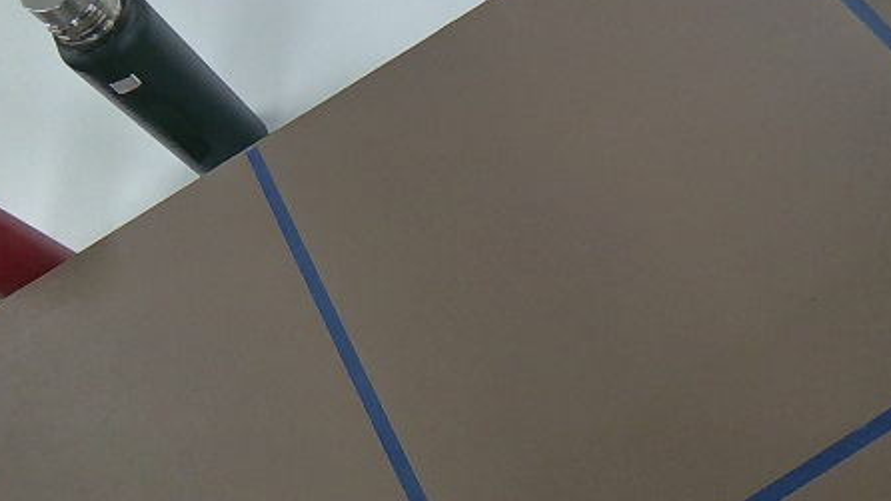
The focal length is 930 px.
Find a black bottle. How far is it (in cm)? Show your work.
Pixel: (134, 64)
Endpoints: (106, 95), (172, 29)
Apparent size = sqrt((172 - 106)^2 + (95 - 29)^2) = 93 px
Real size: about 6.5 cm
Depth = focal length * real size / apparent size = 930 * 6.5 / 93 = 65.0 cm
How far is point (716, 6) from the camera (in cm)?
63.5
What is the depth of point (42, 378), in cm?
63.8
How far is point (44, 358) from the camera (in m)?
0.64
